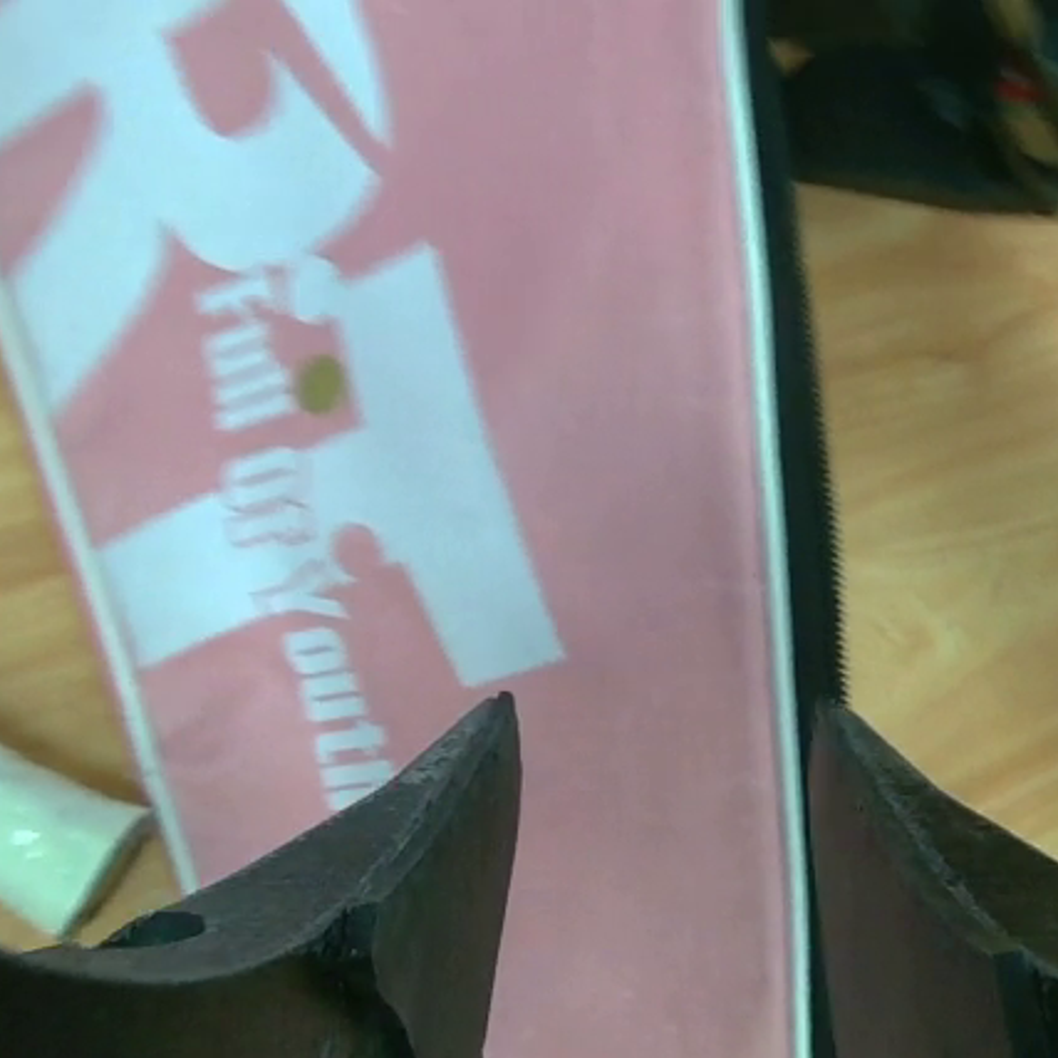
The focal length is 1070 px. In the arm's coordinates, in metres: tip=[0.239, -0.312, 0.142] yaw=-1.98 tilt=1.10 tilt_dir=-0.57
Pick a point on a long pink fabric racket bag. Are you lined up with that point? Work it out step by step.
Long pink fabric racket bag: pixel (330, 288)
Spot straight below the gripper: (508, 761)
Offset right in the image ~ -0.050 m
Offset up in the image ~ 0.096 m
Image right, in the arm's axes = (cos(yaw), sin(yaw)) = (cos(-1.98), sin(-1.98)) = (-0.398, -0.917)
Image up, in the arm's axes = (-sin(yaw), cos(yaw)) = (0.917, -0.398)
Move = offset right * image right + offset up * image up = -0.050 * (-0.398, -0.917) + 0.096 * (0.917, -0.398) = (0.108, 0.008) m
Goal = tip + move = (0.239, -0.312) + (0.108, 0.008) = (0.347, -0.304) m
Distance to move = sqrt(0.108**2 + 0.008**2) = 0.108 m
Lined up (within 0.02 m)? 0.108 >= 0.02, so no
